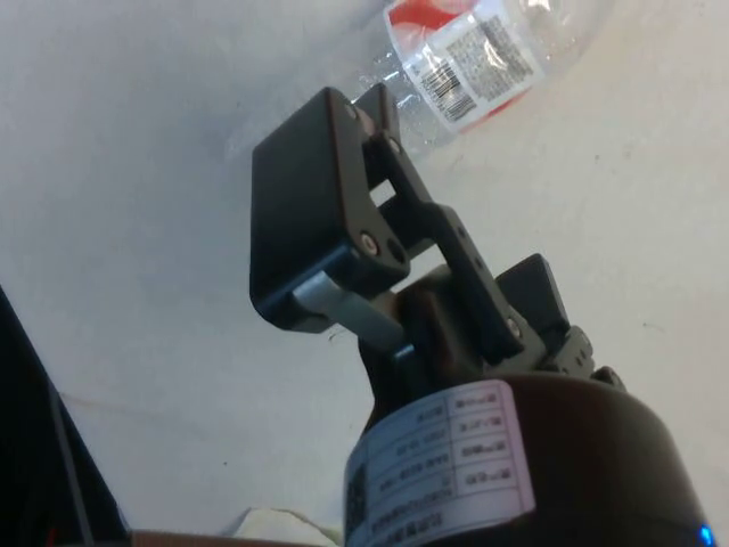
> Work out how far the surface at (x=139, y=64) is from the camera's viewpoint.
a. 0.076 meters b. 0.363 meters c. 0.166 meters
b
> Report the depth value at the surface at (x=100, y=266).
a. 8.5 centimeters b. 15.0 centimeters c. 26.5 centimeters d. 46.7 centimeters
d
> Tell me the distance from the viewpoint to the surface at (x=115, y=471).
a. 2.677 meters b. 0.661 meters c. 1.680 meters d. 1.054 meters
b
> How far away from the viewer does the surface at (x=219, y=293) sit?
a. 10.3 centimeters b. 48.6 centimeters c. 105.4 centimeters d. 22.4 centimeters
b
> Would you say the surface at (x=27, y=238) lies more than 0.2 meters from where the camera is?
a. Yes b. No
a
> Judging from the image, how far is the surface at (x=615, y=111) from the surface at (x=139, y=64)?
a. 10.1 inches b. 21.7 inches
a
